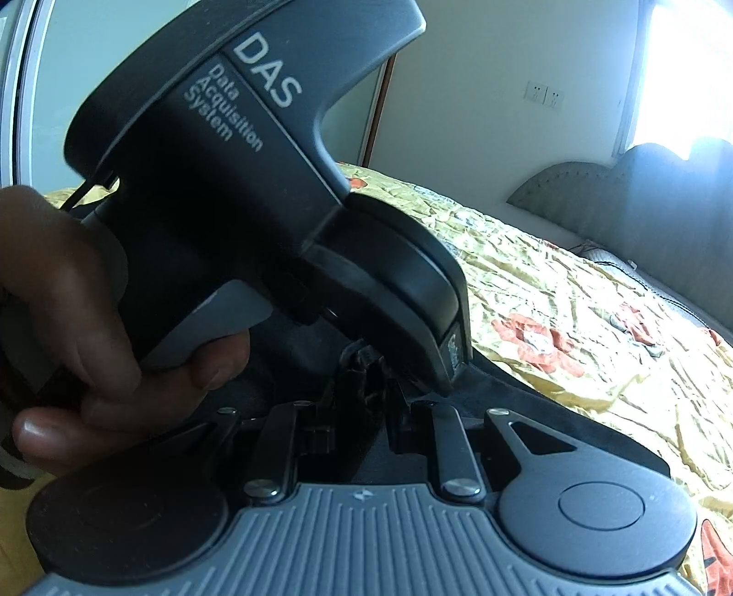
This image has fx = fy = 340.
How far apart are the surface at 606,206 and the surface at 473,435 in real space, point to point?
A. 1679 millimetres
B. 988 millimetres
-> A. 1679 millimetres
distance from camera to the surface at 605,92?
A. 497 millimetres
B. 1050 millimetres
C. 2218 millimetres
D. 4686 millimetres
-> B. 1050 millimetres
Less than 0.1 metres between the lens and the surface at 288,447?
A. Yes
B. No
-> A. Yes
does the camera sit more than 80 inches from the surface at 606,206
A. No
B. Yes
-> A. No
